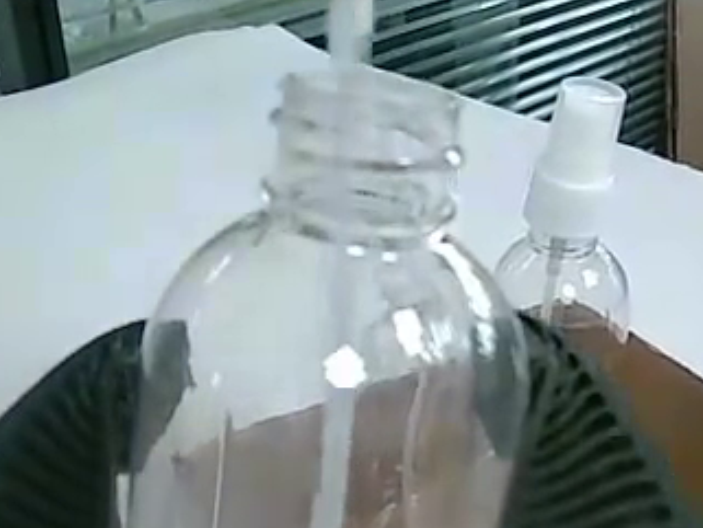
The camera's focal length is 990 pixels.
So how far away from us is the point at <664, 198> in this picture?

About 20.9 inches.

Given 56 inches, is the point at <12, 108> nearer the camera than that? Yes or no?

Yes.

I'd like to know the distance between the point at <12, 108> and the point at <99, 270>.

About 10.0 inches.

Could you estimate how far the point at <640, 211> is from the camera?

About 20.5 inches.

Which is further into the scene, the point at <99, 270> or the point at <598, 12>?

The point at <598, 12>.

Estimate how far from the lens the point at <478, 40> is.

About 39.8 inches.

